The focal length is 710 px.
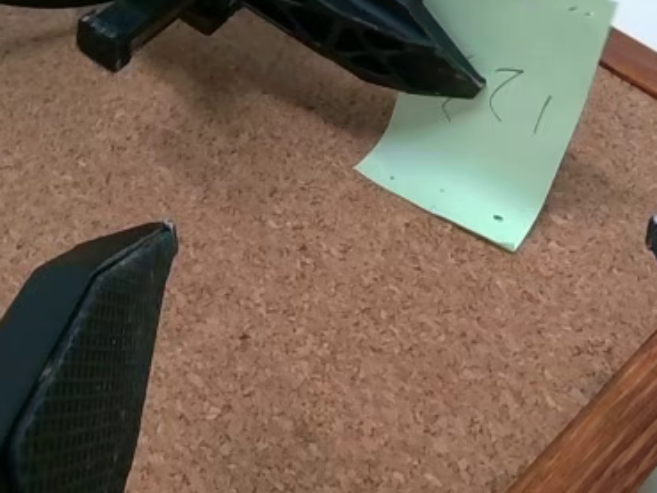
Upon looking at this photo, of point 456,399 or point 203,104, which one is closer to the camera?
point 456,399

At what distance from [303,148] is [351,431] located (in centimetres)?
8.4

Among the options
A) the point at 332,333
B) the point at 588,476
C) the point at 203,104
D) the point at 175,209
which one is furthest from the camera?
the point at 203,104

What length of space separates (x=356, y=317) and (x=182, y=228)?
0.173 ft

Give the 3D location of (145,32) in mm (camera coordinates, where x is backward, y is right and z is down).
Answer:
(-154, -41, -48)

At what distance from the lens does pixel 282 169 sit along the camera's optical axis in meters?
0.199

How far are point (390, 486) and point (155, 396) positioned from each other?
5.5 cm

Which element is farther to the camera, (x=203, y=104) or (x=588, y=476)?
(x=203, y=104)

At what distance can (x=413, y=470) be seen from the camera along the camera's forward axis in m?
0.153

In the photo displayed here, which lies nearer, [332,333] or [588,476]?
[588,476]

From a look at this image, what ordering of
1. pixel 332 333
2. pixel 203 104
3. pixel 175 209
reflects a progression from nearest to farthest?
pixel 332 333, pixel 175 209, pixel 203 104

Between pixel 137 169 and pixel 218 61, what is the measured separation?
0.050 meters

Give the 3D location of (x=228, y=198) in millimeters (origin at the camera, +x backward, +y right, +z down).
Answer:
(-193, -27, -13)

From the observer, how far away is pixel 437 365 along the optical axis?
16.6 cm

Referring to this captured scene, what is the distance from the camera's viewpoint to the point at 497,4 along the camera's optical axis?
0.166 metres

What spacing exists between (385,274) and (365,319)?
0.014m

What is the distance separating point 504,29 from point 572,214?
0.180ft

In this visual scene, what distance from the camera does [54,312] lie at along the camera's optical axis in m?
0.073

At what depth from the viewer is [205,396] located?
0.531 feet

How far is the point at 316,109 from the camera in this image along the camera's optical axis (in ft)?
0.697

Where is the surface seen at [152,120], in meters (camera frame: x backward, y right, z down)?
(-0.210, -0.053, -0.038)

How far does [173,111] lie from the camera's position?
8.33 inches

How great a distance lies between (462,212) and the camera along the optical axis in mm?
190
